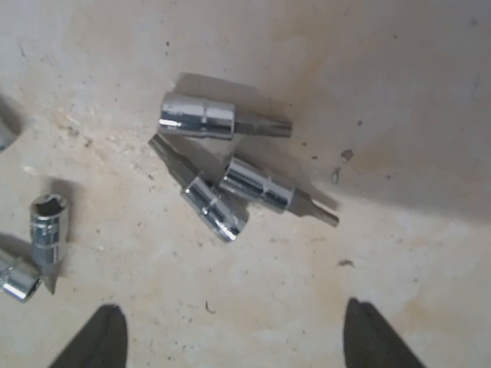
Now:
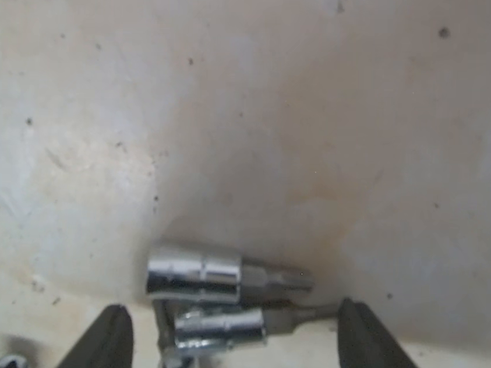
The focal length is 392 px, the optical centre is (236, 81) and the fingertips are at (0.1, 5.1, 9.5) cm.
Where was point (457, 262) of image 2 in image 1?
[415, 89]
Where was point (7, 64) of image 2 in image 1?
out of view
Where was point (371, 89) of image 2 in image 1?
out of view
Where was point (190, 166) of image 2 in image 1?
[194, 13]
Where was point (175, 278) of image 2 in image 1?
[182, 117]
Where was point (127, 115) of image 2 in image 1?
out of view
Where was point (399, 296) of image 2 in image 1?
[368, 122]
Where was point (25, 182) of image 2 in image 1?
[63, 35]
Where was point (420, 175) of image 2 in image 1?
[380, 9]
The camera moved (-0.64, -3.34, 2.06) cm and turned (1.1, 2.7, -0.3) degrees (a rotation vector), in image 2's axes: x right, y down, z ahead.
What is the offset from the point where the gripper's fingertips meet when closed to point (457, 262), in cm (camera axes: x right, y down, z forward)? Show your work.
Same point in image 1: (415, 89)
Lens distortion: small
Corrected for the turn = (415, 89) rotated by (-1.1, -2.7, 0.3) degrees = (393, 97)
Parallax in y = 97 - 262 = -165 px
Pixels from centre = 97 - 81 = 16 px
Depth = (focal length · move down - pixels from centre · move ahead) / parallax = (392 · (-3.34) - 16 · 2.06) / (-165) = (-1309.28 - 32.96) / (-165) = -1342.24 / (-165) = 8.1 cm
Right of the camera ≈ 4.6 cm
Down from the camera ≈ 3.5 cm
From the fingertips = (right, down, depth) - fingertips = (4.6, 3.5, 8.1) - (0.1, 5.1, 9.5) = (4.5, -1.6, -1.4) cm
Would closing now pinch that exact spot? no
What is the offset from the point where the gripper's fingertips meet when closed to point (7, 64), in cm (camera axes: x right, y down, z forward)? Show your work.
Same point in image 1: out of view, so can't triangulate
Estimated depth ≈ 8.5 cm
Right of the camera = (x - centre x) · depth / focal length = (7 - 236) · 8.5 / 392 = -5.0 cm
Down from the camera = (y - centre y) · depth / focal length = (64 - 81) · 8.5 / 392 = -0.4 cm
From the fingertips = (right, down, depth) - fingertips = (-5.0, -0.4, 8.5) - (0.1, 5.1, 9.5) = (-5.1, -5.5, -1.0) cm
Would closing now pinch that exact spot? no
